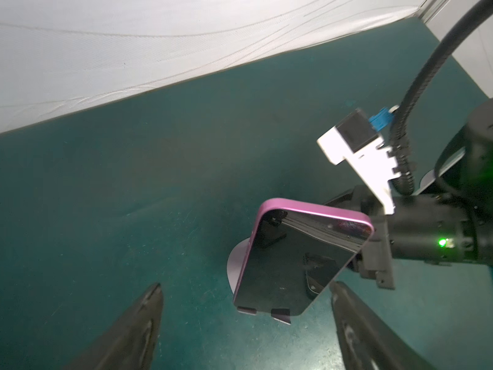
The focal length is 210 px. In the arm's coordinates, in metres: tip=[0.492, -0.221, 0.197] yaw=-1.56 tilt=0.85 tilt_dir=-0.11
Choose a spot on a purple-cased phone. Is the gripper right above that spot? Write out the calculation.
Purple-cased phone: at (306, 219)
Going straight down, the gripper lands at: (228, 276)
Offset right in the picture ≈ 0.036 m
Offset up in the picture ≈ 0.036 m
Picture right, in the arm's axes = (cos(yaw), sin(yaw)) = (cos(-1.56), sin(-1.56)) = (0.011, -1.000)
Picture up, in the arm's axes = (-sin(yaw), cos(yaw)) = (1.000, 0.011)
Move = offset right × picture right + offset up × picture up = 0.036 × (0.011, -1.000) + 0.036 × (1.000, 0.011) = (0.036, -0.036) m
Target = tip + move = (0.492, -0.221) + (0.036, -0.036) = (0.528, -0.257) m
Length of the move = √(0.036² + (-0.036)²) = 0.051 m
Lined up (within 0.02 m)? 0.051 ≥ 0.02, so no
